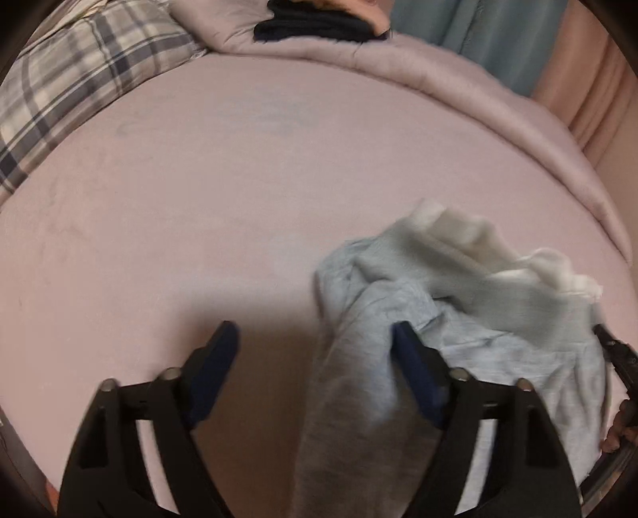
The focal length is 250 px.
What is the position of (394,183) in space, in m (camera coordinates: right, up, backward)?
(0.067, 0.070, -0.207)

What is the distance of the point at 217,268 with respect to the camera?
0.142 meters

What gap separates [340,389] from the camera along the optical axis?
0.095 meters

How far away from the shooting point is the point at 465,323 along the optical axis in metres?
0.123

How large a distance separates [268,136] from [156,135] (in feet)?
0.460

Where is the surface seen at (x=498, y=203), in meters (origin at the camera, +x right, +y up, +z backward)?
(0.212, 0.069, -0.230)

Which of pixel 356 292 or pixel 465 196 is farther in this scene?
pixel 465 196

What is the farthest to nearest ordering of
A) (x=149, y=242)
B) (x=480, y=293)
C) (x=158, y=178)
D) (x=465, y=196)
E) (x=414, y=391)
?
(x=465, y=196) → (x=158, y=178) → (x=149, y=242) → (x=480, y=293) → (x=414, y=391)

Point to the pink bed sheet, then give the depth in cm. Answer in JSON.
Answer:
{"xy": [199, 199], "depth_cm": 16.8}

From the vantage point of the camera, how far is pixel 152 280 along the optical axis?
13.0cm

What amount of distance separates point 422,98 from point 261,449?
1.855 ft

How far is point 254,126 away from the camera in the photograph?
9.07 inches

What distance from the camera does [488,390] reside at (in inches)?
2.45

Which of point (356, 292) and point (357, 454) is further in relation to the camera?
point (356, 292)

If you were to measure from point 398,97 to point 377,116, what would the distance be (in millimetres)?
136

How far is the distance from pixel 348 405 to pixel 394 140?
10.73 inches

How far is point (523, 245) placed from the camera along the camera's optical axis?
19.5 centimetres

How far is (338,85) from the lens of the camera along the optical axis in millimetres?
336

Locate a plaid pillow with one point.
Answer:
(67,92)
